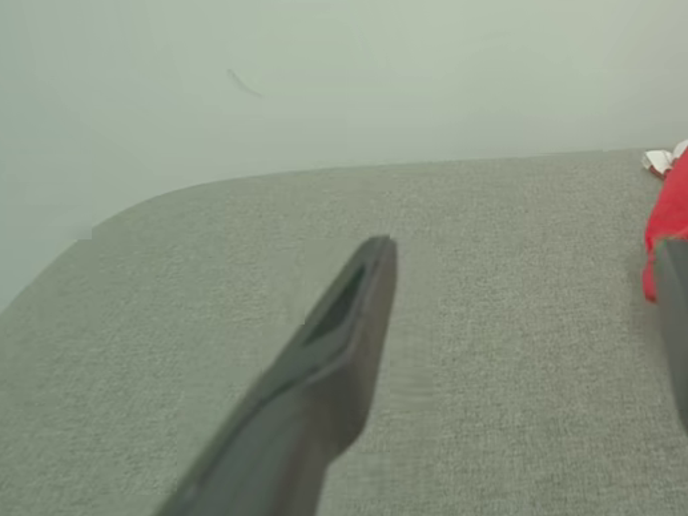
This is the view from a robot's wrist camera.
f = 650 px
Estimate how far from the lens the spot at (12,240) is. In centimetres, please. Answer in a sentence. -> It's roughly 77.6 centimeters from the lens.
What's the length of the vector from the spot at (410,279) to the spot at (12,240), in centimetres? Tell me briefly. -> Close to 58.3 centimeters.
Need the farther of the spot at (105,362) and the spot at (683,115) from the camera. Answer in a sentence. -> I think the spot at (683,115).
Along the camera's depth axis, how much farther is the spot at (409,44) than the spot at (410,279), in centimetres? Tell me briefly. -> 24.0 centimeters, approximately.
If I'm looking through this camera, how far away is the spot at (612,402), in centimetres? Answer in a sentence. -> The depth is 23.4 centimeters.
From where this photo was taken, how far away is the spot at (363,33), in centimetres? Answer in a sentence. -> I'd say 57.4 centimeters.
